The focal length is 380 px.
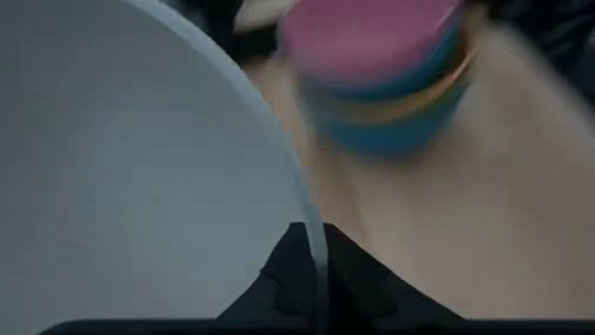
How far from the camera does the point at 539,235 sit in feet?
1.049

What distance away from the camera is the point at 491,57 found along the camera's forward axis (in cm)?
45.7

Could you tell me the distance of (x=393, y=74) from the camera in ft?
0.988

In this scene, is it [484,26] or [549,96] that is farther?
[484,26]

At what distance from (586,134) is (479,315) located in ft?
0.707

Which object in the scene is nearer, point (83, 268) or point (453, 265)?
point (83, 268)

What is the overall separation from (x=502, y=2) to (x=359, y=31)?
31.4cm

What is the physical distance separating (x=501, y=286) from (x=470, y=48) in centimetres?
19.4

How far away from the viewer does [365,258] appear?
0.269 feet

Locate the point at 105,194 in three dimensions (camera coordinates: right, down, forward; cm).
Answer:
(-6.7, 0.9, 13.0)

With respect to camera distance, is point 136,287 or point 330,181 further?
point 330,181

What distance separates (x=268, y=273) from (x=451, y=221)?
30.4cm

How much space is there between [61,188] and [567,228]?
1.192 ft

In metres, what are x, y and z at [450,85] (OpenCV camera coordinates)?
(0.124, -0.067, 0.315)

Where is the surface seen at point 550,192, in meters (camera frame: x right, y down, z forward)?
(0.225, 0.022, 0.341)

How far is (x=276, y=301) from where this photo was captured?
0.062 m

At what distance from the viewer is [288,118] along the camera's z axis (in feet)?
1.495

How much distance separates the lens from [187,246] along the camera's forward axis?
128mm

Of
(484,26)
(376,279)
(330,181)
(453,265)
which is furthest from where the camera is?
(484,26)

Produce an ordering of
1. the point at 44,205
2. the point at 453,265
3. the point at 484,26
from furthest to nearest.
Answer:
1. the point at 484,26
2. the point at 453,265
3. the point at 44,205

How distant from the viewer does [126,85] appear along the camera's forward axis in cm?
11.3

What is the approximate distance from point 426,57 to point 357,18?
2.68 inches

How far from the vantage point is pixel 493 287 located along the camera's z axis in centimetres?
30.1
